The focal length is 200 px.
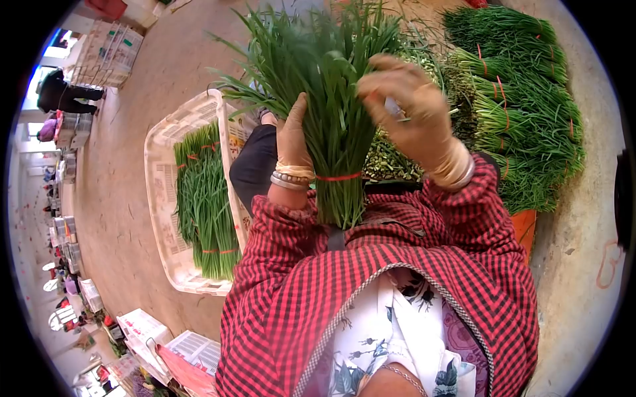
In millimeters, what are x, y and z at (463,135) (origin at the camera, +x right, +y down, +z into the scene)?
(524, -241, 579)

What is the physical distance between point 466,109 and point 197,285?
3.853ft

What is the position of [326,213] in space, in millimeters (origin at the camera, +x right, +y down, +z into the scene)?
(12, 23, 392)

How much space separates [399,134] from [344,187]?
17.2 centimetres

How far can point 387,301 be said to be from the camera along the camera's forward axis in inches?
7.61

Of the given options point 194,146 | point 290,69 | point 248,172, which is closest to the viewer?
point 290,69

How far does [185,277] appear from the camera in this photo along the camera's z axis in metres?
0.697

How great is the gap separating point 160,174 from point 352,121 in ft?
2.855

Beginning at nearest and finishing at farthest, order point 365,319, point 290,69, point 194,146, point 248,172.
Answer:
point 365,319
point 290,69
point 248,172
point 194,146

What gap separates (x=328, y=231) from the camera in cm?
39.0

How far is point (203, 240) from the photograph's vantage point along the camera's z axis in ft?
2.198

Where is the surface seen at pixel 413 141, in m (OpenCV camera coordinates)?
(0.096, -0.062, 0.188)

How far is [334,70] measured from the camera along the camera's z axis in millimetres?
256

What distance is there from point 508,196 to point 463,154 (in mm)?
743

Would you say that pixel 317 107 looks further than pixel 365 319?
Yes

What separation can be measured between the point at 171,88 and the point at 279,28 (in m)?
1.388

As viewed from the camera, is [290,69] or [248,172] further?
[248,172]

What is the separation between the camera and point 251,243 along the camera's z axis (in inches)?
13.47

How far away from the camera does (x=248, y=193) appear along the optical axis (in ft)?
1.590

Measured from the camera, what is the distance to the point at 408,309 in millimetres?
186

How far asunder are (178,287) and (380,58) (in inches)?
36.59

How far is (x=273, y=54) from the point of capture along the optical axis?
23.5 centimetres
